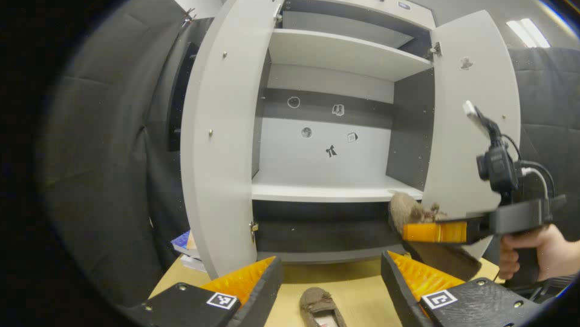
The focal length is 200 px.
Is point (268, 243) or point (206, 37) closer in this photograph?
point (206, 37)

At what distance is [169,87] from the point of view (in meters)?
0.237

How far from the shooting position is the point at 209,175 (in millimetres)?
213

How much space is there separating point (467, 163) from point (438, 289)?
1.299 feet

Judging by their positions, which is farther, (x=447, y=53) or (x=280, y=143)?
(x=280, y=143)

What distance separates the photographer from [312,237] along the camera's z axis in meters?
0.551

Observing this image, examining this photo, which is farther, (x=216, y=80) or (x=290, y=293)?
(x=290, y=293)

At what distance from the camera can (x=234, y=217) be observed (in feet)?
1.041

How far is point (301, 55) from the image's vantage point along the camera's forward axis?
52.7cm

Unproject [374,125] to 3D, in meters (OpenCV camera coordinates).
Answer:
(0.311, -0.161, 0.655)

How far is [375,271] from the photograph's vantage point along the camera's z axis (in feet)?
1.604

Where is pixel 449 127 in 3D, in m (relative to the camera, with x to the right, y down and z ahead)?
(0.394, -0.104, 0.354)

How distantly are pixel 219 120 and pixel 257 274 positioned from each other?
191mm

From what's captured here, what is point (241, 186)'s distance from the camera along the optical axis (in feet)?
1.176

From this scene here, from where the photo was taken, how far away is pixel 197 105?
0.157 m

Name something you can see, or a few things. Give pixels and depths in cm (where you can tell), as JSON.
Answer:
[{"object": "open shoe cabinet", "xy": [332, 140], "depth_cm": 66.7}, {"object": "wooden table", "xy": [362, 288], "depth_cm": 41.7}, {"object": "brown fuzzy shoe", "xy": [324, 317]}]

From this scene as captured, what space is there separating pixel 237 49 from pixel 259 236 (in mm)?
536

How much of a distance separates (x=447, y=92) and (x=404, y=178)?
348 mm
